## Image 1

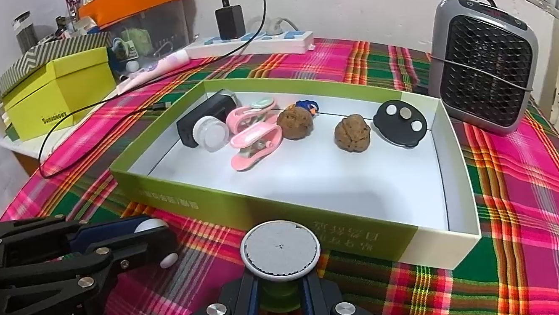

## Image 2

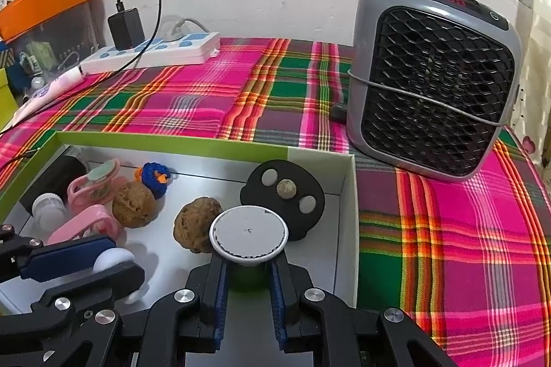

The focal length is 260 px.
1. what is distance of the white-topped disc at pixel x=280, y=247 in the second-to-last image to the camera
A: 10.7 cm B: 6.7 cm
A
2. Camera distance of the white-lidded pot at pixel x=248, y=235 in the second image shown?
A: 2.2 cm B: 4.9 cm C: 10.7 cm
C
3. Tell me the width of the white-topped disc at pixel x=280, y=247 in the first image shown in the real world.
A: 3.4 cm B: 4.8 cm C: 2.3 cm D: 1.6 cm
A
